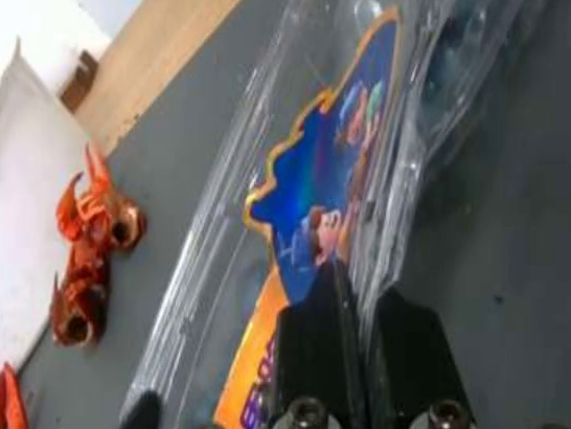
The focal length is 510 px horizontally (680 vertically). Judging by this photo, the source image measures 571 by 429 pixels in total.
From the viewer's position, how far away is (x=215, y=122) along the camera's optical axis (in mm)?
303

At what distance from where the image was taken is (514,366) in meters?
0.11

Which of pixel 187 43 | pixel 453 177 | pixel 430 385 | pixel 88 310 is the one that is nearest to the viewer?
pixel 430 385

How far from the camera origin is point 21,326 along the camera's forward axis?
13.87 inches

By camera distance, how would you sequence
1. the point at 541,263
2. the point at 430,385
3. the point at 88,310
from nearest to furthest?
1. the point at 430,385
2. the point at 541,263
3. the point at 88,310

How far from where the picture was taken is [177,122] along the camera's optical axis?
1.144 ft

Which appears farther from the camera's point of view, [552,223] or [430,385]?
[552,223]

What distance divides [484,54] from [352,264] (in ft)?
0.23

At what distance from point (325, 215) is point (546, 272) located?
5.9cm

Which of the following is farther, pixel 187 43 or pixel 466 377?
pixel 187 43

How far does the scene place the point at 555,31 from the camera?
5.86 inches

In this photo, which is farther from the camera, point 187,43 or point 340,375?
point 187,43

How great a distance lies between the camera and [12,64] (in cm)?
36.5

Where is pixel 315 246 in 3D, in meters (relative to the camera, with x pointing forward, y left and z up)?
(0.146, -0.009, -0.007)

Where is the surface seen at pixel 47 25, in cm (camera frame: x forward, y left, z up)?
(62.9, 28.3, 16.6)

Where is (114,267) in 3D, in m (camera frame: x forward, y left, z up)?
(0.319, 0.107, -0.026)

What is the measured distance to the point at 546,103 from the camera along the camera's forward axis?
0.461 ft

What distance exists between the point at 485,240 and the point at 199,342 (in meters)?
0.12

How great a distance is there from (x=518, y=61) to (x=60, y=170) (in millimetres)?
324

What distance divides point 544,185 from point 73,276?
266 millimetres

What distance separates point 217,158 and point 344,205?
14.6 centimetres

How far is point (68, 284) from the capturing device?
0.961 ft

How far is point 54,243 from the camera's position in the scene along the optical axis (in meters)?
0.36
